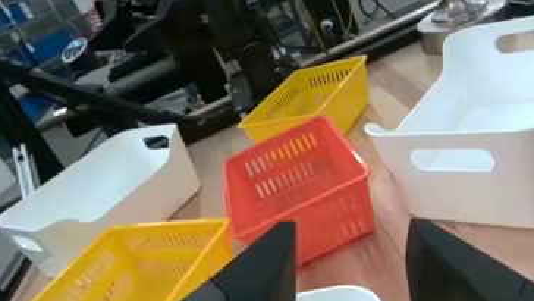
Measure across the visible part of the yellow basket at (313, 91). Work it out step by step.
True size ≈ 15.0 cm
Edges: (249, 114), (367, 91)
Apparent size = √((367 - 249)² + (114 - 91)²) = 120 px
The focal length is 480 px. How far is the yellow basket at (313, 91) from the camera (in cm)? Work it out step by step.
Depth = focal length × true size / apparent size = 480 × 15.0 / 120 = 60.0 cm
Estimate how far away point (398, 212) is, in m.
0.395
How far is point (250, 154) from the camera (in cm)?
48.8
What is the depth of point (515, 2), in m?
0.649
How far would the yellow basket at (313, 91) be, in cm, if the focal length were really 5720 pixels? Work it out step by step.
Depth = focal length × true size / apparent size = 5720 × 15.0 / 120 = 715.0 cm
